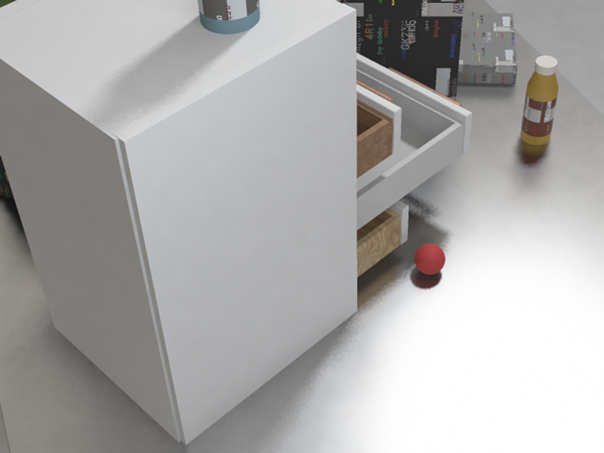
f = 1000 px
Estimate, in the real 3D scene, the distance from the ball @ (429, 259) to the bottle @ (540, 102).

32 cm

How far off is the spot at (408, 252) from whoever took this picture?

133 cm

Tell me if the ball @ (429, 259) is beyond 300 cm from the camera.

No

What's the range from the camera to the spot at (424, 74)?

151 cm

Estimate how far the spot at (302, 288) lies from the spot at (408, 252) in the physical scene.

24 cm

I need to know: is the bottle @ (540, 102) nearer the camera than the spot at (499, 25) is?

Yes

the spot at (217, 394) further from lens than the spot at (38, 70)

Yes

